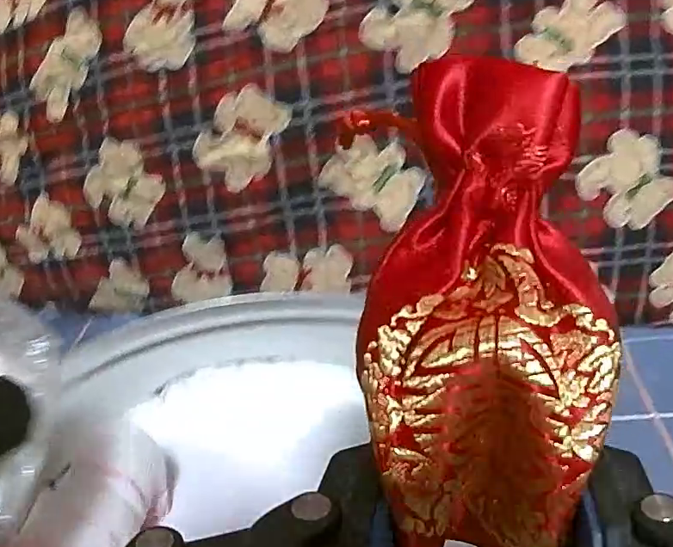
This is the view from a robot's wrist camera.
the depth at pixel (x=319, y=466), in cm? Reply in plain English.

From where the picture was taken, pixel (x=319, y=466) is about 27 cm away.

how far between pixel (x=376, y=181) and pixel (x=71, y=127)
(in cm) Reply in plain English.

In the real scene, pixel (x=376, y=181) and pixel (x=71, y=127) are separated by 26 cm, point to point.

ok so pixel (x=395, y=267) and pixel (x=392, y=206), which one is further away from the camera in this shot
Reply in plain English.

For pixel (x=395, y=267) versus pixel (x=392, y=206), the deeper object is pixel (x=392, y=206).

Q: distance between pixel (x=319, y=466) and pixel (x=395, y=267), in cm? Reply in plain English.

The distance separating pixel (x=319, y=466) and pixel (x=395, y=267) is roughly 20 cm.

